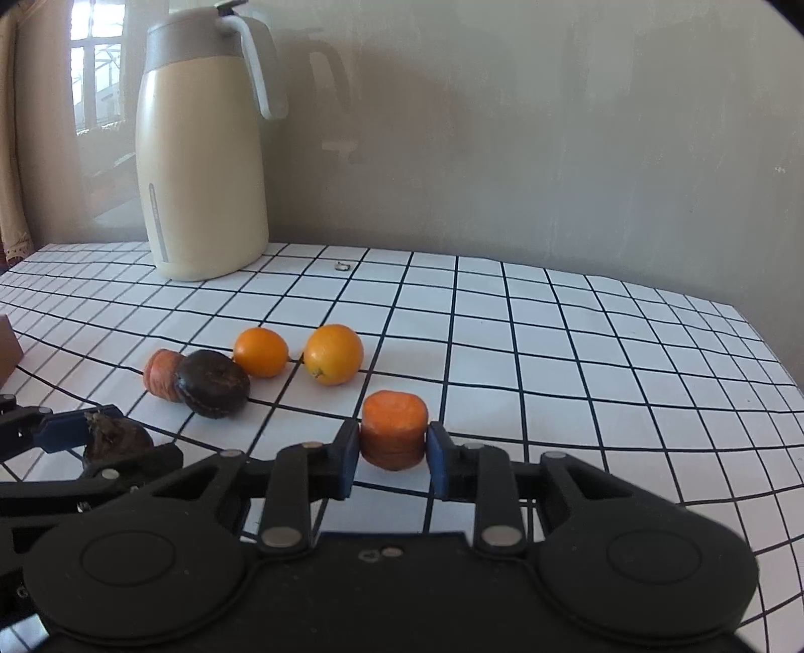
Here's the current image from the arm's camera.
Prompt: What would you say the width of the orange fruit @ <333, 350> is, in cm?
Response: 3.4 cm

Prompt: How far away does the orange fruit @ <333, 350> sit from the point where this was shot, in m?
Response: 0.208 m

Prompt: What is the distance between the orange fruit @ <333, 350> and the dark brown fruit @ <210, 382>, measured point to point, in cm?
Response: 7.1 cm

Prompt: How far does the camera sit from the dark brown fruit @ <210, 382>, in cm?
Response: 18.1 cm

